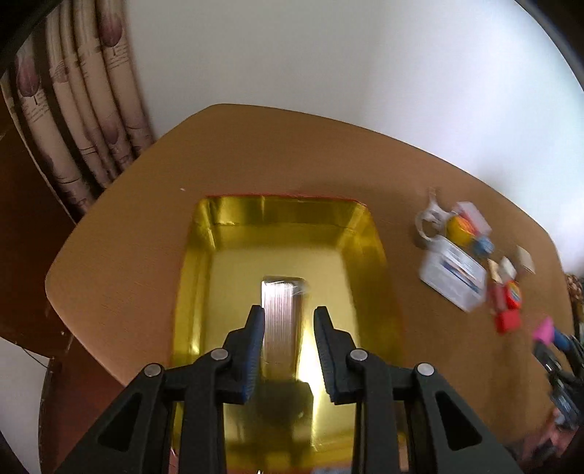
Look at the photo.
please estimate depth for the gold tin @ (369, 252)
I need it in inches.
9.2
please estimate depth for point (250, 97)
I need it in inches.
19.5
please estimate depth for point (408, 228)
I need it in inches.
11.8
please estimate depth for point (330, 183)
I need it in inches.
13.4
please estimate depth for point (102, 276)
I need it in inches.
8.9
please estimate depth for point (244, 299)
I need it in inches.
8.8
